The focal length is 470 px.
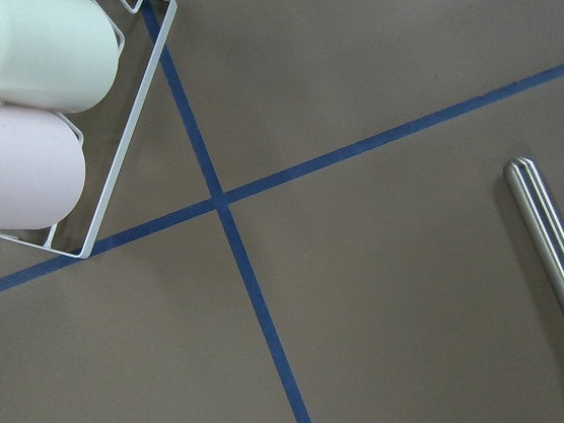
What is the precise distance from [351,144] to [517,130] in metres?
0.139

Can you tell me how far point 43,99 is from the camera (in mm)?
276

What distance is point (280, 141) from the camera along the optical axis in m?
0.384

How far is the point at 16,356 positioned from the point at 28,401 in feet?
0.112

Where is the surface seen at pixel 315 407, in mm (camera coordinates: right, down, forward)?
(25, 147, 350)

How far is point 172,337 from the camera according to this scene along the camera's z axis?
0.359 meters

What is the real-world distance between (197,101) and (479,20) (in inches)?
9.82

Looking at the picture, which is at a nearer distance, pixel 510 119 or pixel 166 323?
pixel 166 323

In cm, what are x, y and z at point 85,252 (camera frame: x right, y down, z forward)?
(-15.0, 3.1, 36.5)

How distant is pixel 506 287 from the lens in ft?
1.197

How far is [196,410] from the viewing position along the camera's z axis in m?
0.350

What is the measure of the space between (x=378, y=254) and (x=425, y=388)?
107 mm

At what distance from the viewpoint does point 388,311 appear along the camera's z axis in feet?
1.187

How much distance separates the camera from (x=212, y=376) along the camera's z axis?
0.354 metres

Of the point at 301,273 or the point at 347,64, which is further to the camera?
the point at 347,64

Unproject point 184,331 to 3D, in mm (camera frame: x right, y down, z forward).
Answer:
(-74, 91, 360)

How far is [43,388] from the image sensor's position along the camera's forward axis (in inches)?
13.89

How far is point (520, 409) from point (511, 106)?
242 mm

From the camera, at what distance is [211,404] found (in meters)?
0.351

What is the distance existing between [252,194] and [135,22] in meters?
0.175

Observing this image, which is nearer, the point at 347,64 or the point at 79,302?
the point at 79,302
